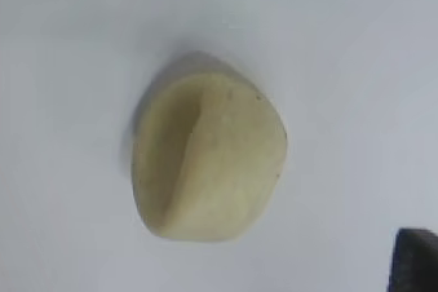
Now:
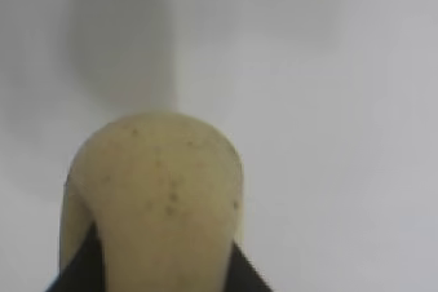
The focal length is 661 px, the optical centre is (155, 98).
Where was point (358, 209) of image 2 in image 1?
[331, 167]
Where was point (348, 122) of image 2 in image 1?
[320, 99]
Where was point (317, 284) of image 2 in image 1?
[304, 229]
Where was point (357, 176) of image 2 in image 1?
[329, 140]
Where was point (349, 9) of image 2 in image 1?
[317, 18]
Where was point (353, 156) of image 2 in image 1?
[325, 125]
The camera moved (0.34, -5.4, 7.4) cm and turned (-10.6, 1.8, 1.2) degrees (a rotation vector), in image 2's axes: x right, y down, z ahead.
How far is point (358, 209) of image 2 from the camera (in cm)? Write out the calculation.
In image 1: (331, 167)
Lens distortion: small
Corrected for the turn = (331, 167) rotated by (10.6, -1.8, -1.2) degrees = (309, 41)
Parallax in y = 41 − 209 = -168 px
Pixels from centre = 41 − 98 = -57 px
Depth = (focal length × move down − pixels from centre × move ahead) ÷ parallax = (661 × (-5.4) − (-57) × 7.4) ÷ (-168) = (-3569.4 − (-421.8)) ÷ (-168) = -3147.6 ÷ (-168) = 18.7 cm
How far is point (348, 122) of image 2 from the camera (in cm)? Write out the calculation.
In image 1: (320, 99)
Lens distortion: small
Corrected for the turn = (320, 99) rotated by (10.6, -1.8, -1.2) degrees = (299, -28)
Parallax in y = -28 − 122 = -150 px
Pixels from centre = -28 − 98 = -126 px
Depth = (focal length × move down − pixels from centre × move ahead) ÷ parallax = (661 × (-5.4) − (-126) × 7.4) ÷ (-150) = (-3569.4 − (-932.4)) ÷ (-150) = -2637 ÷ (-150) = 17.6 cm
